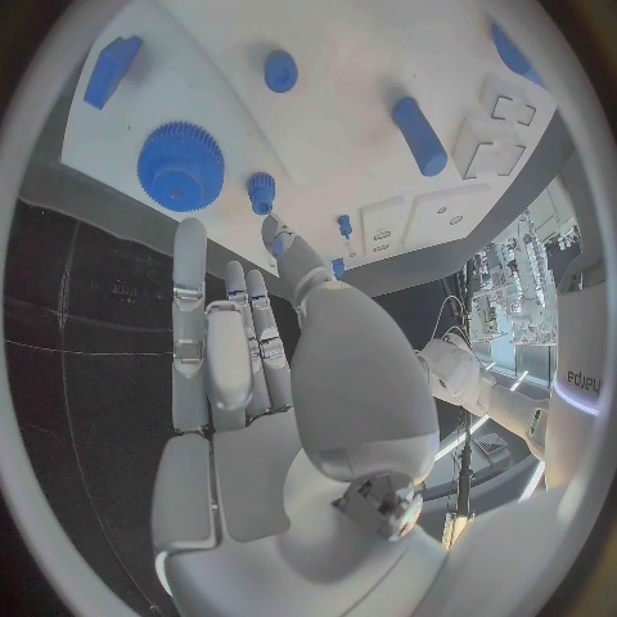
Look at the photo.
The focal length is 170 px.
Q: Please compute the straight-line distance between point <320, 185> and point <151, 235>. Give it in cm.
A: 18.4
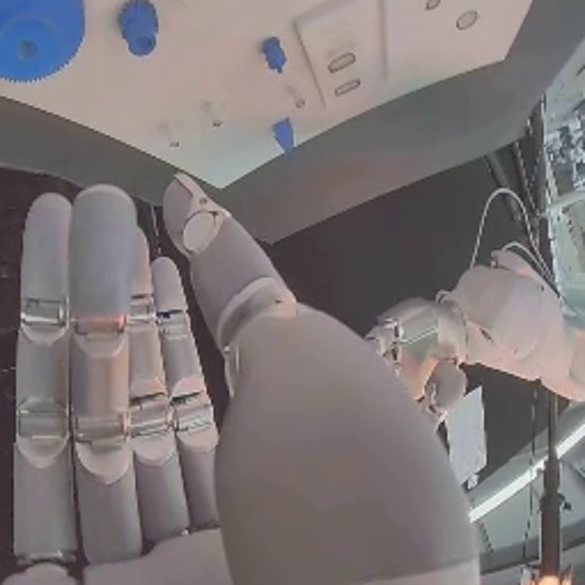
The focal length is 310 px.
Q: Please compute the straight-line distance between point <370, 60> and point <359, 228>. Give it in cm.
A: 56.1
